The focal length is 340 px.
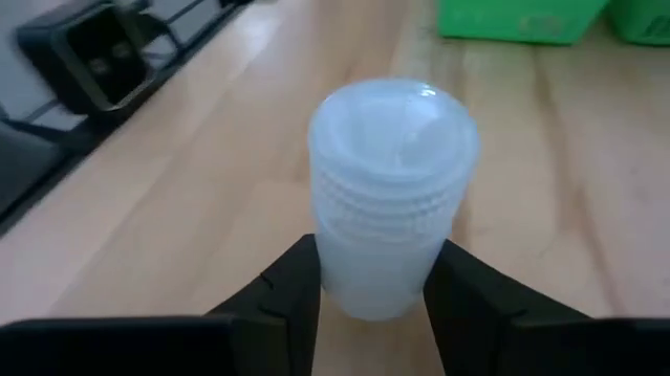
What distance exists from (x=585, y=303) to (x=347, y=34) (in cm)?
22.7

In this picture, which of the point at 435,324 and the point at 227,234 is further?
the point at 227,234

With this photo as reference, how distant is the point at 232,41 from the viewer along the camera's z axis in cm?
25.9

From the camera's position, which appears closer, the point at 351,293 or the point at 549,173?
the point at 351,293

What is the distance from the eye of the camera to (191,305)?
115 millimetres

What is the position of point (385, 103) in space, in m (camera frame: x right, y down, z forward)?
(0.010, -0.017, 0.066)

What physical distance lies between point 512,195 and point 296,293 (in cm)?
11.3

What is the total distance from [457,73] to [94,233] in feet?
0.692

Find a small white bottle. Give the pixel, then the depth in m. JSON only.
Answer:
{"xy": [389, 198], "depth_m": 0.057}

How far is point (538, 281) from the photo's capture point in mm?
115

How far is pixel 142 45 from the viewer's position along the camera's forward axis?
187 mm

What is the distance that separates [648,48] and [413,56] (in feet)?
0.501

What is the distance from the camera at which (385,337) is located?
105 millimetres

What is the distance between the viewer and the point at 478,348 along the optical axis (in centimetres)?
6.8

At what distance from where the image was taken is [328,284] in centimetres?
9.0

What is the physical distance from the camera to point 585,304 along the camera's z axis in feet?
0.357

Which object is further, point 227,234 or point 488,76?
point 488,76

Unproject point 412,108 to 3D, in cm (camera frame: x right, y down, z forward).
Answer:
(1.5, -1.5, 6.5)
